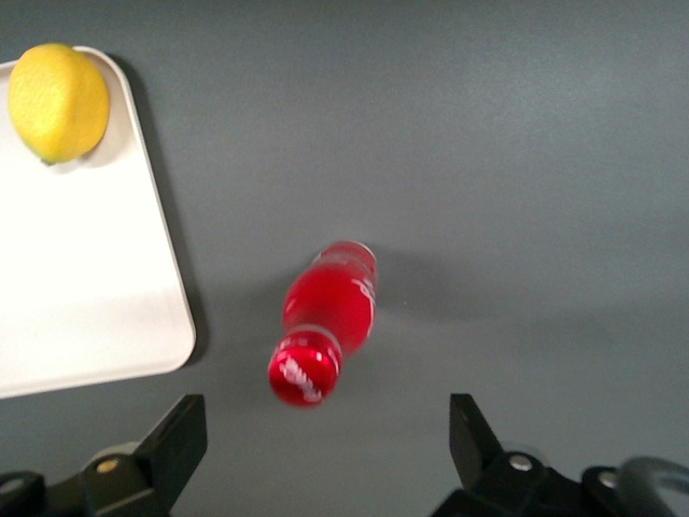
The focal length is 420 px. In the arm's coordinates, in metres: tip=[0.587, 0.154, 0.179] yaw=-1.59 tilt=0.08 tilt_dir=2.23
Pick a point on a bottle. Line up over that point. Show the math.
Bottle: at (328, 312)
Spot straight below the gripper: (325, 393)
Gap right in the image ≈ -0.002 m
Gap up in the image ≈ 0.021 m
Image right, in the arm's axes = (cos(yaw), sin(yaw)) = (cos(-1.59), sin(-1.59)) = (-0.019, -1.000)
Image up, in the arm's axes = (-sin(yaw), cos(yaw)) = (1.000, -0.019)
Move = gap right × image right + gap up × image up = -0.002 × (-0.019, -1.000) + 0.021 × (1.000, -0.019) = (0.021, 0.002) m
New position = tip + move = (0.587, 0.154) + (0.021, 0.002) = (0.608, 0.156) m
Distance to move = √(0.021² + 0.002²) = 0.021 m
Lined up before moving (within 0.02 m)? 0.021 ≥ 0.02, so no
